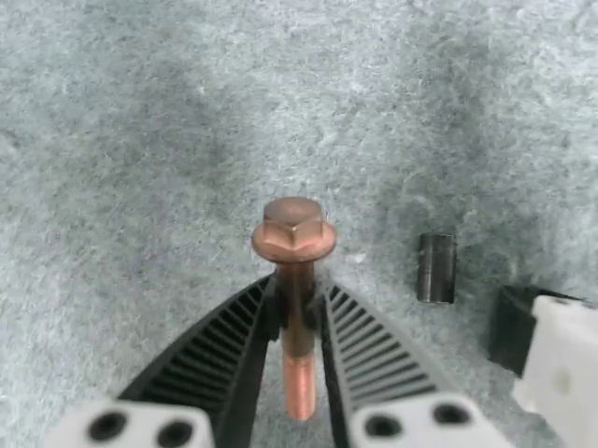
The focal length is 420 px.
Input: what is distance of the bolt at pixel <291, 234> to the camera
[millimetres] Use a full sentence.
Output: Measured from the camera, the bolt at pixel <291, 234> is 109 millimetres away.
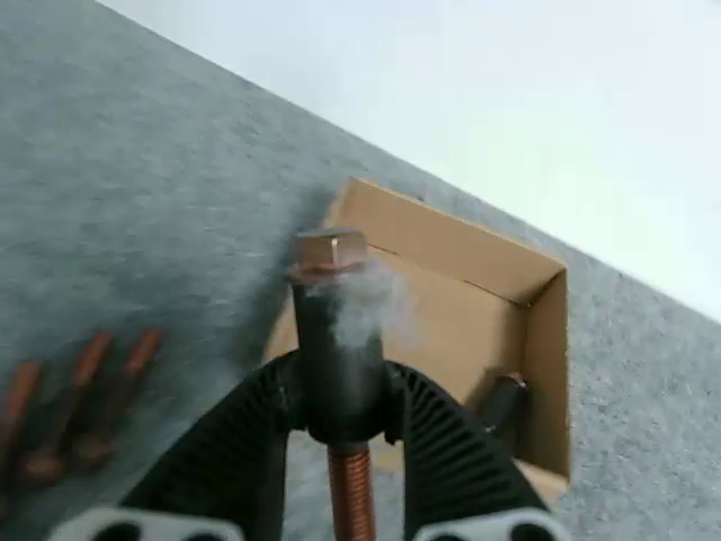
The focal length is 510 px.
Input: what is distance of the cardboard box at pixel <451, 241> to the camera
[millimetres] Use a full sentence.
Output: Measured from the camera, the cardboard box at pixel <451, 241> is 345 millimetres away.
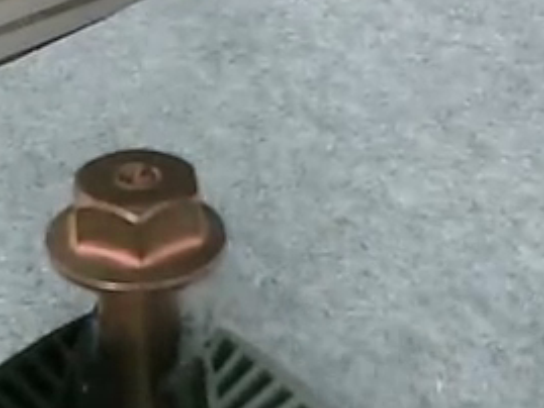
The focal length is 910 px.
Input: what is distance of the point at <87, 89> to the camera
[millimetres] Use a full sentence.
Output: Measured from the camera, the point at <87, 89> is 475 millimetres away.
